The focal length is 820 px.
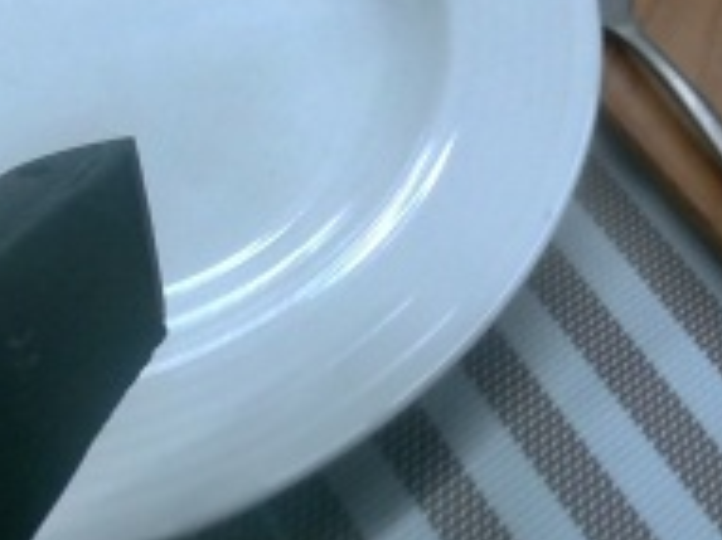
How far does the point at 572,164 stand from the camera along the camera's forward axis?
0.479 feet

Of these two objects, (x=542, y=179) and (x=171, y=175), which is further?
(x=171, y=175)

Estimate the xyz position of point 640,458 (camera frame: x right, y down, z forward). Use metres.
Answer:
(0.056, 0.038, 0.157)

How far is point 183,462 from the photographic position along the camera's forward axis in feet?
0.42

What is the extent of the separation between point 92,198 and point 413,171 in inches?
3.28

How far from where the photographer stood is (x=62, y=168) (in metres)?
0.08

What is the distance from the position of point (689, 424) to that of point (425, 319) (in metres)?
0.07

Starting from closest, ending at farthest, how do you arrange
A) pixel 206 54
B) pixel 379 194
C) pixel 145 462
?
pixel 145 462
pixel 379 194
pixel 206 54

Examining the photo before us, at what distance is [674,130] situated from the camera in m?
0.18

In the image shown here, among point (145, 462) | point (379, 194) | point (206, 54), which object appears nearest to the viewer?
point (145, 462)

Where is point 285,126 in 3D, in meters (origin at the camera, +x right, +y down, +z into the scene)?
(-0.016, -0.032, 0.184)

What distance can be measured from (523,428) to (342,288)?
4.8 centimetres

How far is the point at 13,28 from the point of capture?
19.5 cm

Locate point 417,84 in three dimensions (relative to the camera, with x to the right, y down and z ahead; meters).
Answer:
(0.012, -0.039, 0.172)

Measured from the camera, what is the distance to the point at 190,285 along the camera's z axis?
0.554ft

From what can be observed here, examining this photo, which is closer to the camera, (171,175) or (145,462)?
(145,462)

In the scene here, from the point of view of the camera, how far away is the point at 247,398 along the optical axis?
0.437 ft

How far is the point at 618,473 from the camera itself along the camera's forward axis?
15.6 centimetres

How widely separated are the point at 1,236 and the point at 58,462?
0.02 m

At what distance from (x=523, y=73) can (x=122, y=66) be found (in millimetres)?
90

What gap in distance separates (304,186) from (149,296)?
8.9 centimetres

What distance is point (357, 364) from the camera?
13.3 cm

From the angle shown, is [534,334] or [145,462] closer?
[145,462]
